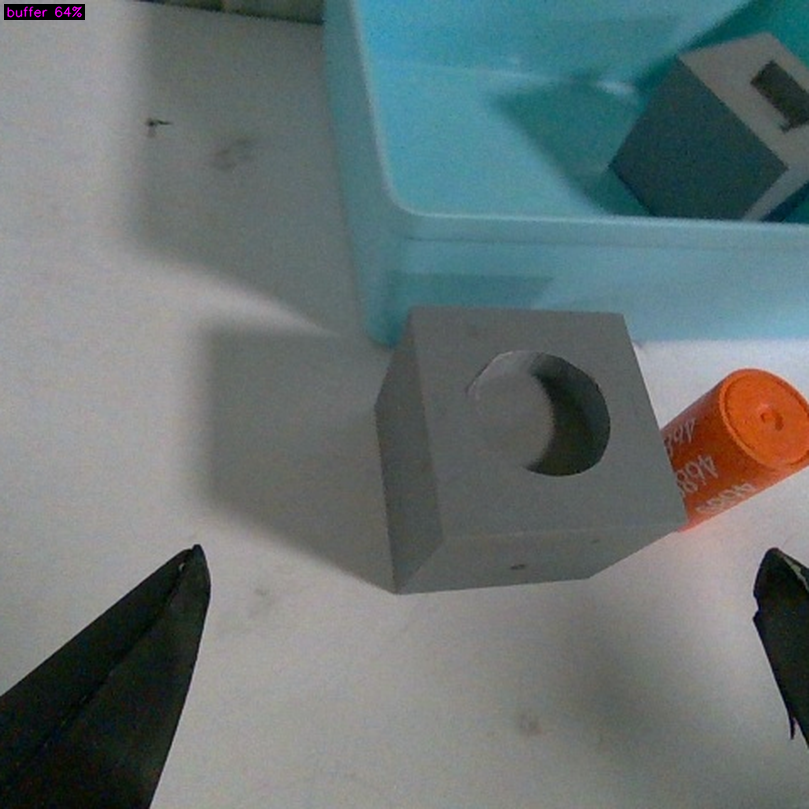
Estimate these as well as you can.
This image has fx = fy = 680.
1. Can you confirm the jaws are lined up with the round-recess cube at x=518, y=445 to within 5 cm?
no
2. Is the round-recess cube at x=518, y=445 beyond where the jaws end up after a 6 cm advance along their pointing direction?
yes
